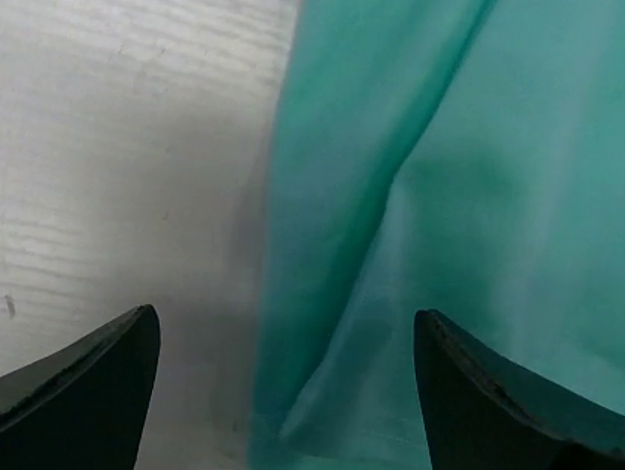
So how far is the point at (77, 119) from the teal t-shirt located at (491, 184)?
about 11.2 centimetres
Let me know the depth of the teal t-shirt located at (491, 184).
about 16.6 centimetres
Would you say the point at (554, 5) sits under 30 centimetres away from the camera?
yep
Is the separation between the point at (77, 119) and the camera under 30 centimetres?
yep
